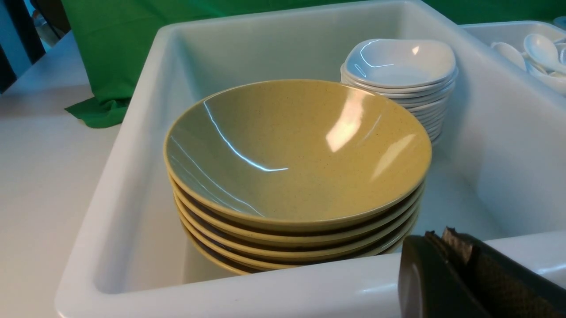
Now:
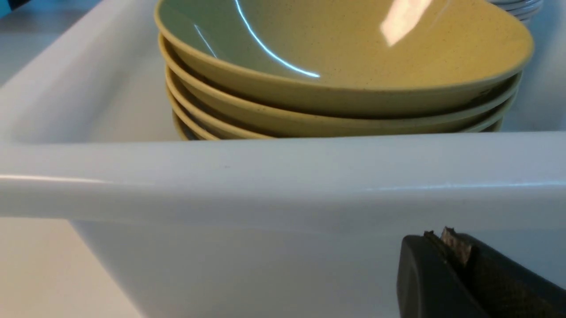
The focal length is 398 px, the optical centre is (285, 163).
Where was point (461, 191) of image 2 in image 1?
[366, 299]
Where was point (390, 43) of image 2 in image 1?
[340, 131]
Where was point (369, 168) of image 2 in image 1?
[319, 290]
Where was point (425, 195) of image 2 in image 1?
[348, 303]
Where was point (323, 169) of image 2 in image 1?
[295, 294]
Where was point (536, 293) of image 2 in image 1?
on the gripper
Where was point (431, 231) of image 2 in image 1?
on the gripper
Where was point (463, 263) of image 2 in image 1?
on the gripper
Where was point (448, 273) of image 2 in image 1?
on the gripper
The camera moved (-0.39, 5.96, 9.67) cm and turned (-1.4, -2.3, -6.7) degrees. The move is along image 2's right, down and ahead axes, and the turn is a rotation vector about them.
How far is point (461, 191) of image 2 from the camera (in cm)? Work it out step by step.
Match in image 1: (366, 299)
Lens distortion: small
Corrected for the turn = (366, 299) rotated by (1.4, 2.3, 6.7) degrees = (366, 299)
Parallax in y = 299 − 191 = 108 px
Pixels from centre = 299 − 163 = 136 px
Depth = (focal length × move down − pixels from centre × move ahead) / parallax = (398 × 5.96 − 136 × 9.67) / 108 = (2372.08 − 1315.12) / 108 = 1056.96 / 108 = 9.8 cm
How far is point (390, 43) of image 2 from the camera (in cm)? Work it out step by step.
Match in image 1: (340, 131)
Lens distortion: small
Corrected for the turn = (340, 131) rotated by (1.4, 2.3, 6.7) degrees = (360, 129)
Parallax in y = 129 − 43 = 86 px
Pixels from centre = 129 − 163 = -34 px
Depth = (focal length × move down − pixels from centre × move ahead) / parallax = (398 × 5.96 − (-34) × 9.67) / 86 = (2372.08 − (-328.78)) / 86 = 2700.86 / 86 = 31.4 cm
